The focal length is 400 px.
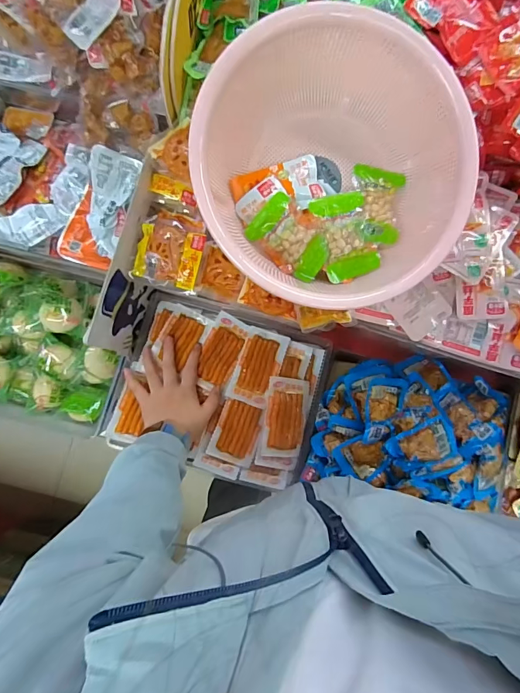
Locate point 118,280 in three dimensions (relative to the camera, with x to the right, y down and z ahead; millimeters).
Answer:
(-187, -90, 558)

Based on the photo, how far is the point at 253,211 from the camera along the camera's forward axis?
0.519m

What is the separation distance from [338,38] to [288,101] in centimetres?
8.7

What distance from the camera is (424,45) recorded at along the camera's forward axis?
41.8 centimetres

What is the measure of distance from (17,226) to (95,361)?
221 millimetres

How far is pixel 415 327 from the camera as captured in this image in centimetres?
54.0

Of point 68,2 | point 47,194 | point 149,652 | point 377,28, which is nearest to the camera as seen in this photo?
point 149,652

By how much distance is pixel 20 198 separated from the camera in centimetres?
62.7

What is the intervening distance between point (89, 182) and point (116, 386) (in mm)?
307

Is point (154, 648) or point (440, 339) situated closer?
point (154, 648)

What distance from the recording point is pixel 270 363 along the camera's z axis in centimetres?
63.9

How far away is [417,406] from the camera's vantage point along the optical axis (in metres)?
0.585

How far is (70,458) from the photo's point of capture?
1.491m

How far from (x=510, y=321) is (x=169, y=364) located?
0.499 metres

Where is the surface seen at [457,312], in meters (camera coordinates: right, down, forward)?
(0.277, -0.048, 0.537)

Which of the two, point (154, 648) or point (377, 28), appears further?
point (377, 28)

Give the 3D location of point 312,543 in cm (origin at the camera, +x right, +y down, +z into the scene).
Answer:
(3.8, 13.4, 27.8)

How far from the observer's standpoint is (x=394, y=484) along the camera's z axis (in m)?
0.604

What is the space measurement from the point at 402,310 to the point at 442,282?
0.074 meters

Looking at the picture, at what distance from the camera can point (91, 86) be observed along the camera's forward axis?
1.908ft

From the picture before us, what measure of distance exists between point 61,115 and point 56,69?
0.101 m

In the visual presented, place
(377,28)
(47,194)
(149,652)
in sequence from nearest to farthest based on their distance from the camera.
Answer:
(149,652), (377,28), (47,194)
